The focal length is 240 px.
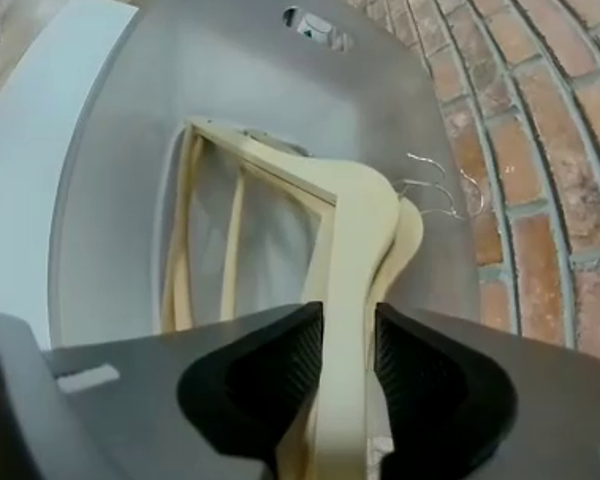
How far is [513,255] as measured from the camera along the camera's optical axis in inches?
7.83

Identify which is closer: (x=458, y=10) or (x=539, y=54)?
(x=539, y=54)

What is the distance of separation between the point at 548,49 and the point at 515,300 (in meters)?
0.309

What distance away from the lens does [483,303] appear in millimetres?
229

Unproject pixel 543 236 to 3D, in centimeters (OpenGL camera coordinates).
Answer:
(24.4, -1.1, -16.9)

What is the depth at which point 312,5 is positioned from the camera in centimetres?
14.8

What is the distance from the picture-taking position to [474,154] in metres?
0.239

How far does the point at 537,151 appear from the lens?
167 mm

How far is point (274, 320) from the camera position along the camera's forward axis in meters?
0.094

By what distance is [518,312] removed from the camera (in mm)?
192

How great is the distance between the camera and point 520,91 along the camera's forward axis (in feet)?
0.565

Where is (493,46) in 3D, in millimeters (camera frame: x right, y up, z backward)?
(262, 263, -191)

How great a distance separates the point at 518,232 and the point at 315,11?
1.012ft

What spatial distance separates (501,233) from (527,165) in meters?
0.085

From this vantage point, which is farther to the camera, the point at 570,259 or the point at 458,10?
the point at 458,10

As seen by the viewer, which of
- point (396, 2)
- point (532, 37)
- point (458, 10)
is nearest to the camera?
point (532, 37)

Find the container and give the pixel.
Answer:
[121,135]

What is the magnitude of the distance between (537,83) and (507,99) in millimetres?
43
